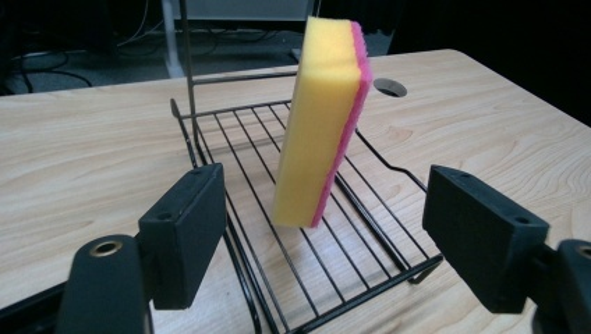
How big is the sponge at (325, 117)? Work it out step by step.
Physical size ~ 12.2 cm
Edge pixels: (304, 226), (345, 20)
Apparent size = sqrt((345 - 304)**2 + (226 - 20)**2) = 210 px
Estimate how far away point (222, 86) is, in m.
0.359
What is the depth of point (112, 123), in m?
0.286
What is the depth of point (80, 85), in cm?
133.4
